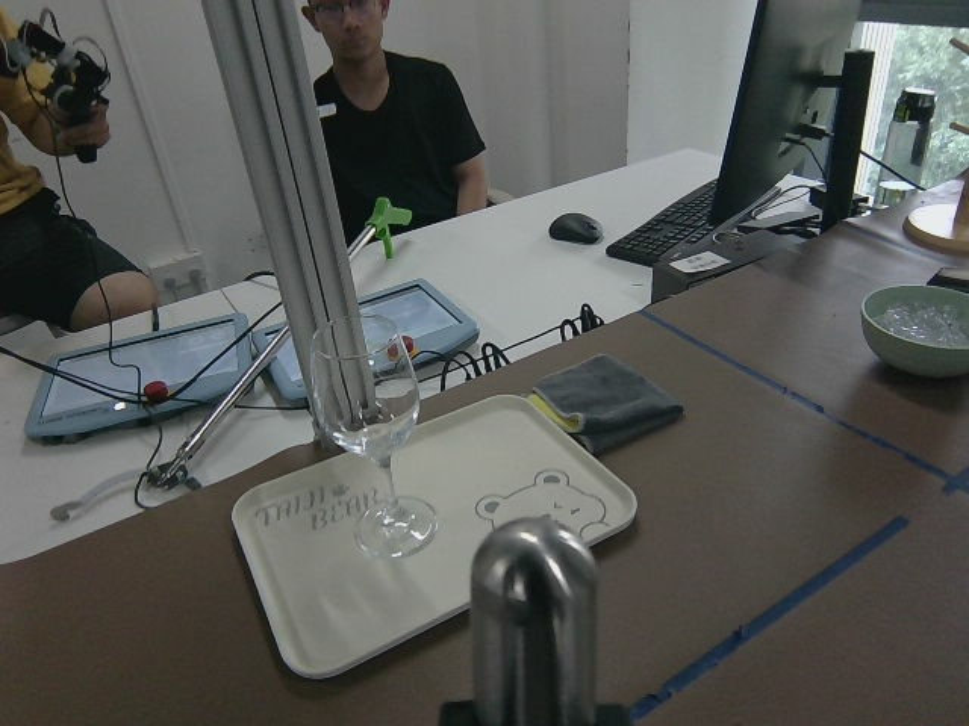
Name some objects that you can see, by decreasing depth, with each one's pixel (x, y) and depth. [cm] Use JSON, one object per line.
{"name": "black keyboard", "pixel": [683, 223], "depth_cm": 134.9}
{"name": "black computer mouse", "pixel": [576, 227], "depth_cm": 134.7}
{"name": "green plastic clamp", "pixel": [385, 215], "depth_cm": 129.2}
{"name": "clear bottle", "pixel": [909, 133], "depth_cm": 122.6}
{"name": "black box", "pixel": [729, 251], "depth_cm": 110.7}
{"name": "blue tablet", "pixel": [438, 327], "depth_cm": 105.9}
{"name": "black computer monitor", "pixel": [798, 74], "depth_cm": 102.7}
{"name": "blue tablet", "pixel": [94, 387], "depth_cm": 98.3}
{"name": "gray cloth", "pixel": [601, 401], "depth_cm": 71.5}
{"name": "green bowl", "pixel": [901, 351], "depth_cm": 70.1}
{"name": "beige tray", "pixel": [330, 607], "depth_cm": 54.3}
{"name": "clear wine glass", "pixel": [365, 383], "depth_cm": 49.7}

